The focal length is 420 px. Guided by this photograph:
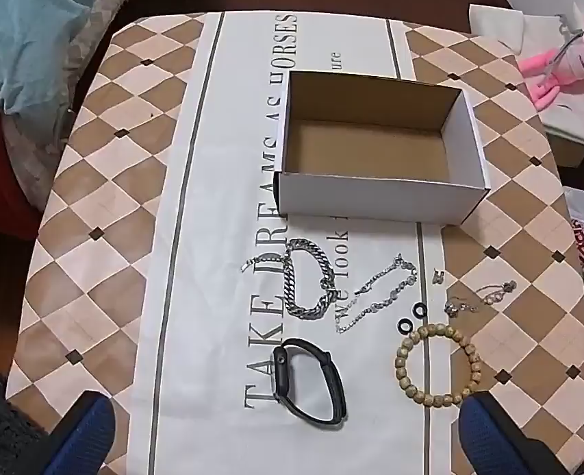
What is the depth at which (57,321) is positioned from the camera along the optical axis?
33.8 centimetres

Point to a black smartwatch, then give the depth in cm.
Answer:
[308, 382], 32.7 cm

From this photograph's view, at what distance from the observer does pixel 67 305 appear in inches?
13.59

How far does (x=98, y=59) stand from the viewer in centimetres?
62.9

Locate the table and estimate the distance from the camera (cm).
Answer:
(116, 190), 39.7 cm

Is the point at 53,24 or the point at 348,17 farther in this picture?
the point at 348,17

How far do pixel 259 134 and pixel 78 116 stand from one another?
0.224 meters

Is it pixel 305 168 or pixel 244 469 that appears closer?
pixel 244 469

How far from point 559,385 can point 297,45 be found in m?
0.484

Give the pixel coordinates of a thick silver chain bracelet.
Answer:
(308, 279)

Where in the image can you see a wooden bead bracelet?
[435, 364]

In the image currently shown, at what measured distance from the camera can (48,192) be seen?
1.777 ft

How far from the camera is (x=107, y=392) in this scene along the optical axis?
315mm

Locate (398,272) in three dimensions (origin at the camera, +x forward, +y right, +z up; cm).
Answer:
(36.9, 9.6, -3.1)

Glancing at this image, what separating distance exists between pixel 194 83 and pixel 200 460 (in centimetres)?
39.7

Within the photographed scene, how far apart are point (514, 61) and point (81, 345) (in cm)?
64.2

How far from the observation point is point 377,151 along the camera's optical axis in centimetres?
42.0

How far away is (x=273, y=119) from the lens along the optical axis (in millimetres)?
438

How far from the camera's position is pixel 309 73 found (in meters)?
0.377

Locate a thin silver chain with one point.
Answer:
(376, 293)

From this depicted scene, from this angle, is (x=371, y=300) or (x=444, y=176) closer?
(x=371, y=300)

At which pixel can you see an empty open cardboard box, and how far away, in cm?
(380,149), 42.2 cm

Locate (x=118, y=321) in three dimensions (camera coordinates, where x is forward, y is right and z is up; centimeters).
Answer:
(34.2, -15.3, -7.2)
